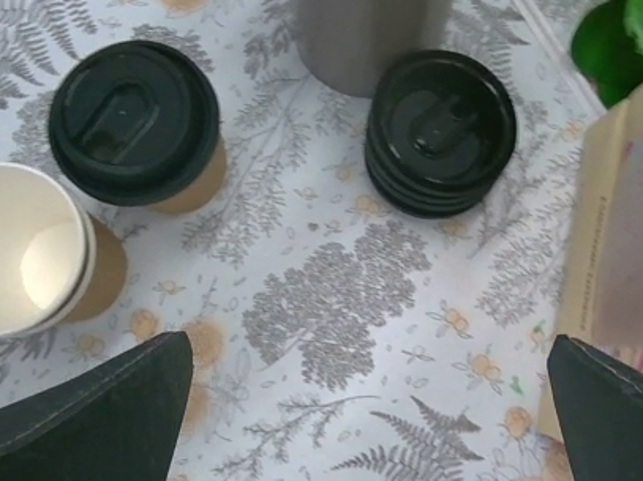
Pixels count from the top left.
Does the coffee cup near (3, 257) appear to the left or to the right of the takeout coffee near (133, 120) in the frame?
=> Left.
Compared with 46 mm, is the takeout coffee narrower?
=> No.
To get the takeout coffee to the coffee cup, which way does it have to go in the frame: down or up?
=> Down.
